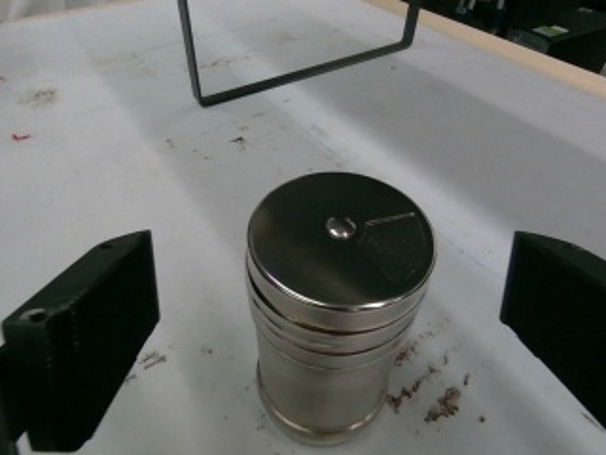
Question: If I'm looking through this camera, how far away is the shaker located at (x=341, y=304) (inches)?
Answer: 3.0 in.

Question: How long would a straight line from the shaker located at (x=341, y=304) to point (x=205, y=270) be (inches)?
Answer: 4.6 in.

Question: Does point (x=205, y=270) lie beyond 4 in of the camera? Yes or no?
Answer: Yes.

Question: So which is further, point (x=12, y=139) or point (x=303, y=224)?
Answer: Point (x=12, y=139).

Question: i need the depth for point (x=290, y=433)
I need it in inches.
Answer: 5.0 in.

